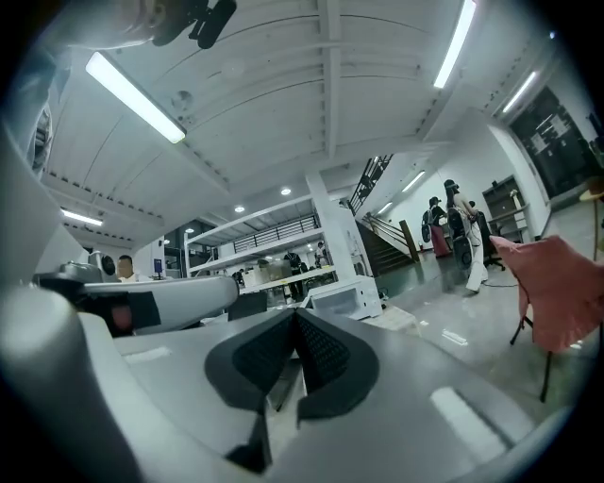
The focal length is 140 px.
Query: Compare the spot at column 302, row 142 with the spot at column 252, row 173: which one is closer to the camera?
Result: The spot at column 302, row 142
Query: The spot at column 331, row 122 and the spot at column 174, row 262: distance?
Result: ~6.36 m
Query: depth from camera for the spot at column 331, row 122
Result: ~1.52 m
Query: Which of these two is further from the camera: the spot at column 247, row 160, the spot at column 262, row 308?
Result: The spot at column 247, row 160
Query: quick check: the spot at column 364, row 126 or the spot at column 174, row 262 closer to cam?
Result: The spot at column 364, row 126
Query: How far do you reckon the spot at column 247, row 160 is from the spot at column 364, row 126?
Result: ~1.98 m
